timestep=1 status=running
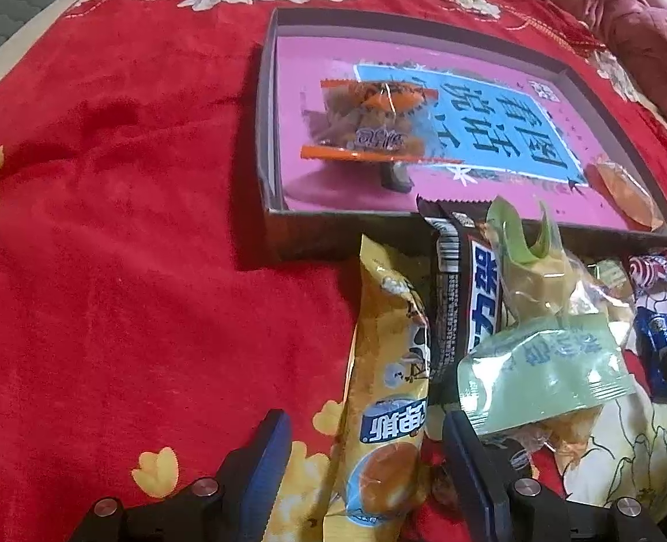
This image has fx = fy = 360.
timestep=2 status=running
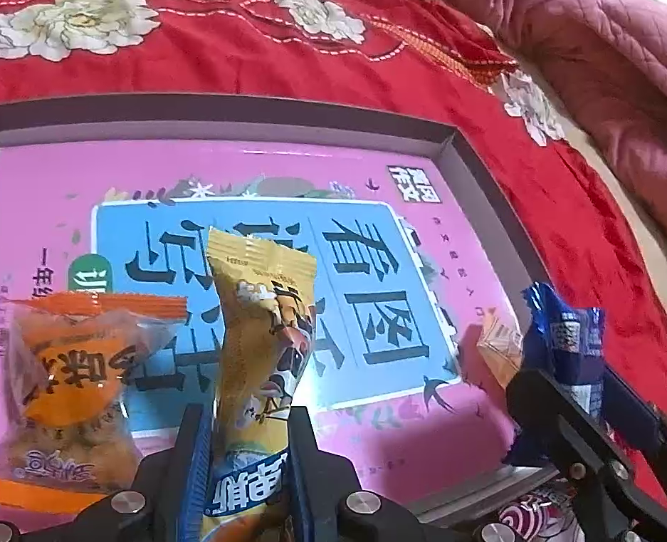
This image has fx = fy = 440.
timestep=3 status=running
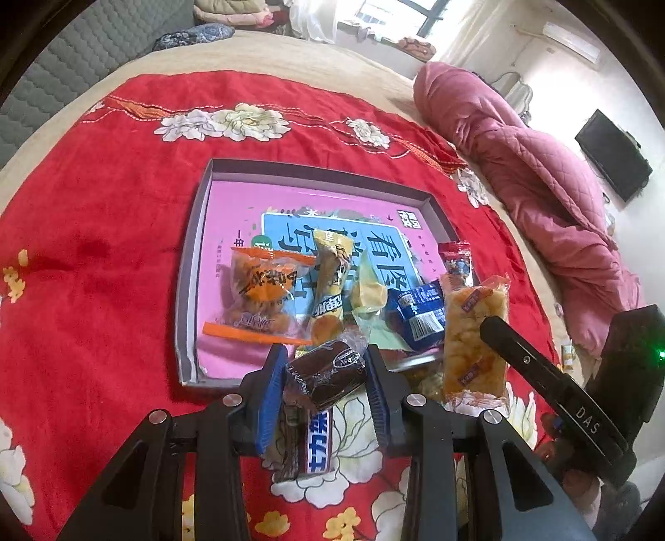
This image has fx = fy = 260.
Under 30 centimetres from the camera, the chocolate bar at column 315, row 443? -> Yes
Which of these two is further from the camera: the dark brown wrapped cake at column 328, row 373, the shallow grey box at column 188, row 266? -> The shallow grey box
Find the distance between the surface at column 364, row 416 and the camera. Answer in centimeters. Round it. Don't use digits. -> Eighteen centimetres
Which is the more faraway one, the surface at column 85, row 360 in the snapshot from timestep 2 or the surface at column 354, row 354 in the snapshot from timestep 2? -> The surface at column 354, row 354 in the snapshot from timestep 2
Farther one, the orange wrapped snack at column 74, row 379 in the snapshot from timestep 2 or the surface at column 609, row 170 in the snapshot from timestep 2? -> The surface at column 609, row 170 in the snapshot from timestep 2
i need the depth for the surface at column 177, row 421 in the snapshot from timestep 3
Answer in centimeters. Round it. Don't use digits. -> Seven centimetres
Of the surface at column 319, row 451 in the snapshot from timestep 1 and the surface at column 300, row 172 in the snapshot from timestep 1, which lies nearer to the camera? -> The surface at column 319, row 451 in the snapshot from timestep 1
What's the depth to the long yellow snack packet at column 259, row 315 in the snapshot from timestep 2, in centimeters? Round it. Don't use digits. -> Eleven centimetres
